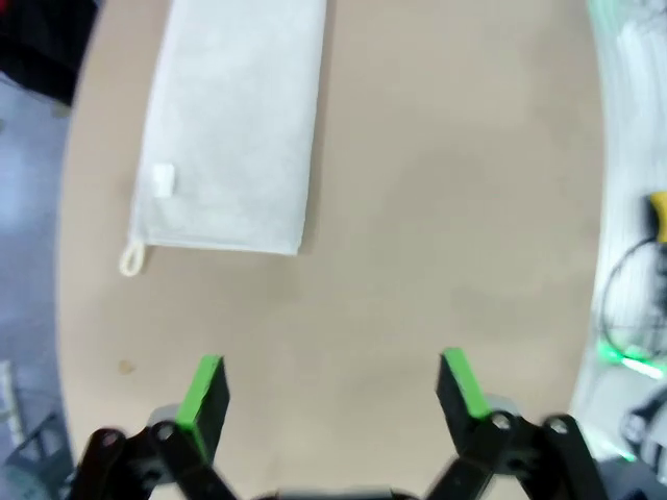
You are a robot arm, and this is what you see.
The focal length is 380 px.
Prompt: From the camera, how far is pixel (x=296, y=329)? (Unit: cm)
Response: The depth at pixel (x=296, y=329) is 35.0 cm.

Prompt: From this vantage point, how far off is pixel (x=255, y=138)? (Unit: cm)
Response: Judging by eye, pixel (x=255, y=138) is 33.9 cm from the camera.

Prompt: Report the depth value at pixel (x=168, y=161). (Unit: cm)
Response: From the lens, pixel (x=168, y=161) is about 34.2 cm away.

Prompt: Is pixel (x=563, y=152) less than 80 cm out from the lens? Reply YES or NO.
Response: YES

Prompt: Pixel (x=524, y=59) is how far from the camera? (Unit: cm)
Response: Pixel (x=524, y=59) lies at roughly 32.9 cm from the camera.

Prompt: Where along the depth axis is pixel (x=283, y=253), counting from the camera? (Unit: cm)
Response: Along the camera's viewing axis, pixel (x=283, y=253) is 34.6 cm out.

Prompt: Estimate the distance from the camera to pixel (x=276, y=309). (Unit: cm)
Response: The distance between the lens and pixel (x=276, y=309) is 34.9 cm.

